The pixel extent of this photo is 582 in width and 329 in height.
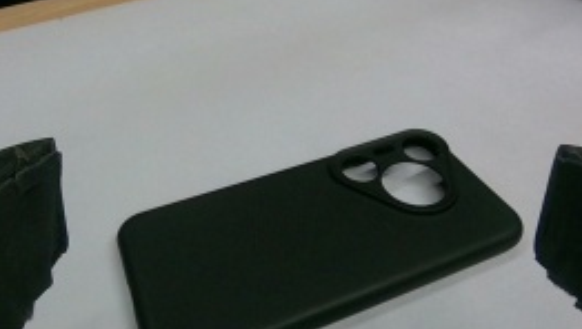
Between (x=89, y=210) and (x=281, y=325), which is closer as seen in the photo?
(x=281, y=325)

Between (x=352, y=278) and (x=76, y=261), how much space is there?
0.12 m

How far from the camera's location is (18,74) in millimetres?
308

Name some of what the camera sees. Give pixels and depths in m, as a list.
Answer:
- black phone case (307, 254): 0.198 m

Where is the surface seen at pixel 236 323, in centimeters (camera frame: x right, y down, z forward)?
(-2.0, 5.7, 17.5)

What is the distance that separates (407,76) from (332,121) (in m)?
0.07

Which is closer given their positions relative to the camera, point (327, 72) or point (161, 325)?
point (161, 325)

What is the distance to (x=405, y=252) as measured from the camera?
0.20 metres

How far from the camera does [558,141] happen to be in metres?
0.27

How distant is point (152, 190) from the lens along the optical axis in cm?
23.5

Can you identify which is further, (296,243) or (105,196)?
(105,196)

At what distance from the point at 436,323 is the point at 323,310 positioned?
0.144ft

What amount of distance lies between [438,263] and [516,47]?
0.706 ft

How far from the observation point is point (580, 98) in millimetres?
302

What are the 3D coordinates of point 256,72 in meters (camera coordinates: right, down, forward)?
(-0.023, -0.061, 0.316)

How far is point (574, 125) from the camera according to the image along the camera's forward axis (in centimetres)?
28.2

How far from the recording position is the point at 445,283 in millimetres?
202

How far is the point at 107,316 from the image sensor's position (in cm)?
18.5
